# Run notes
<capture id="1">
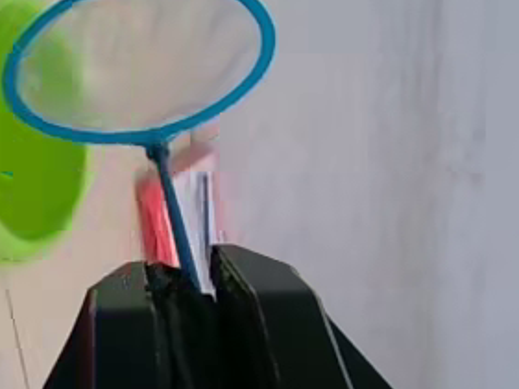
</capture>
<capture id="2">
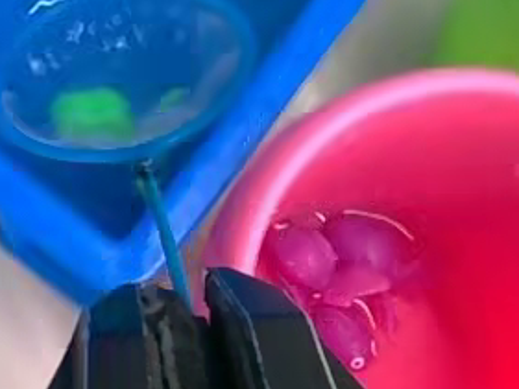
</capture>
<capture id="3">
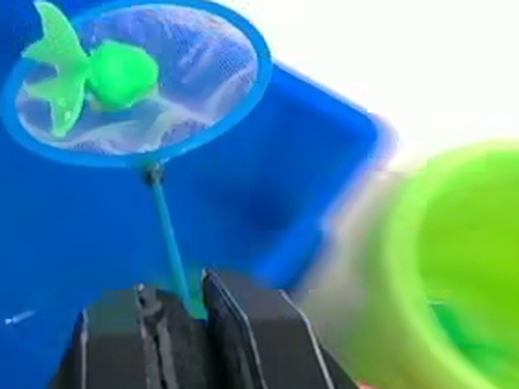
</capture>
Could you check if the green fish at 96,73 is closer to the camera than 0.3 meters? yes
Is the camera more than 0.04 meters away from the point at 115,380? yes
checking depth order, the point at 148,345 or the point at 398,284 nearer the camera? the point at 148,345
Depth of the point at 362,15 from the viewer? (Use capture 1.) about 0.742 meters
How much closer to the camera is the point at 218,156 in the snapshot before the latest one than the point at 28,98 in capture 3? 0.032 meters
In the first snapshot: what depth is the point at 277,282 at about 0.077 meters
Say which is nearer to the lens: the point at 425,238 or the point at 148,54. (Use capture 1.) the point at 148,54
